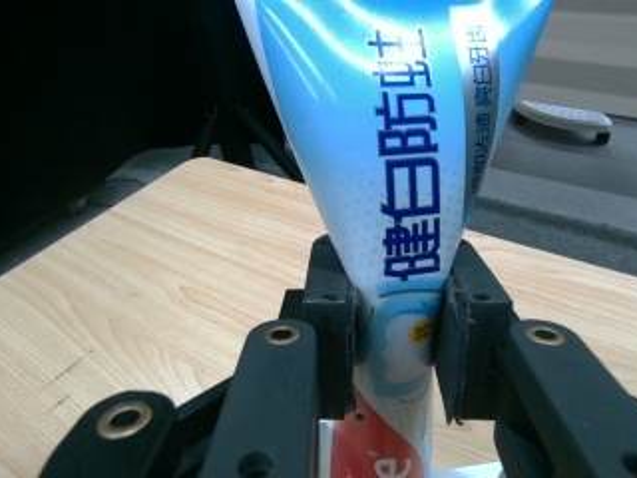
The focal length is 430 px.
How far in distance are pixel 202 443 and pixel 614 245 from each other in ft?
4.877

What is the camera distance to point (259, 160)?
6.018ft

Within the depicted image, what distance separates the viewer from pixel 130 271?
0.406 m

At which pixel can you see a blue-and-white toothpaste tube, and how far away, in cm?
(399, 170), 7.2 cm

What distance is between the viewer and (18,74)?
1.195 m

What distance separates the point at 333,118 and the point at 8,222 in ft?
5.103

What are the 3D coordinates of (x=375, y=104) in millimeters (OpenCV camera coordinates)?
(9, -22, 69)

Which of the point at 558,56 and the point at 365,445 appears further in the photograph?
the point at 558,56

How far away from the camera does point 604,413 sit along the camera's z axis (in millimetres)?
52

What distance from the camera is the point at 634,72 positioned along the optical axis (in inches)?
44.00

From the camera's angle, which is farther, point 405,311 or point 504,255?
point 504,255

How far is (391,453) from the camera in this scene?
0.308 feet

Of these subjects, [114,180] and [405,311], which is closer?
[405,311]

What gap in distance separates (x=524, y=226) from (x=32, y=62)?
4.914 feet

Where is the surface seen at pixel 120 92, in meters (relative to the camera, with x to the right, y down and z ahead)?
(-0.641, -0.476, 1.454)

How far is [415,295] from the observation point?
81 mm

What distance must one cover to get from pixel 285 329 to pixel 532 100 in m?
1.489

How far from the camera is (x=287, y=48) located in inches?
2.75
